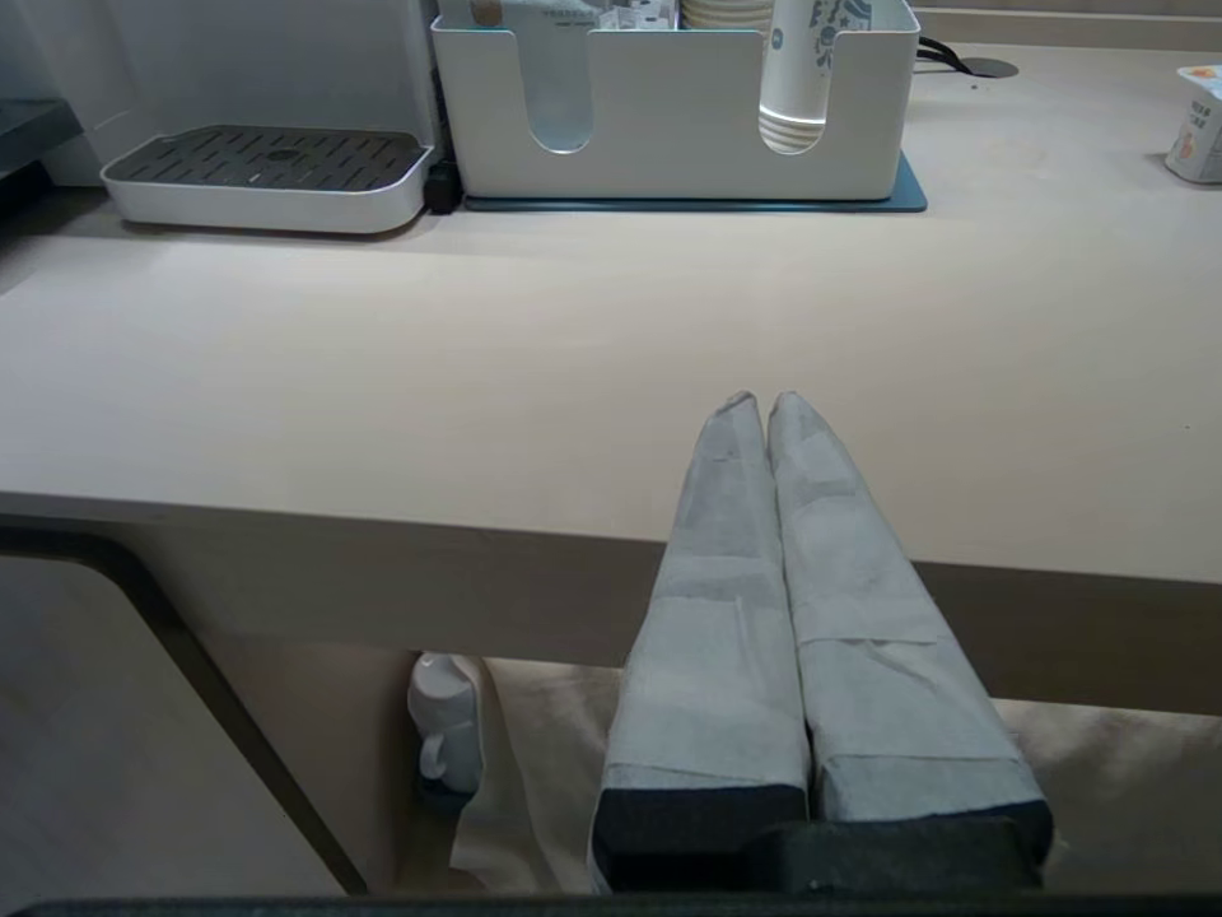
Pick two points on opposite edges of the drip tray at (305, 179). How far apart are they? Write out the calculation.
Physical span ≈ 19.6 cm
Endpoints: (103, 170), (421, 185)
Span in the image = √((421 − 103)² + (185 − 170)²) = 318 px
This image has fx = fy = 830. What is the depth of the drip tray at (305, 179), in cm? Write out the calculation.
Distance = focal length × physical span ÷ span in the image = 830 × 19.6 ÷ 318 = 51.2 cm
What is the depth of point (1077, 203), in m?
0.55
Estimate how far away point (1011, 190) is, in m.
0.56
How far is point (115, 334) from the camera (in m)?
0.42
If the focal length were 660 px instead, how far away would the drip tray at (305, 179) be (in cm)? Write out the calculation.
Distance = focal length × physical span ÷ span in the image = 660 × 19.6 ÷ 318 = 40.7 cm
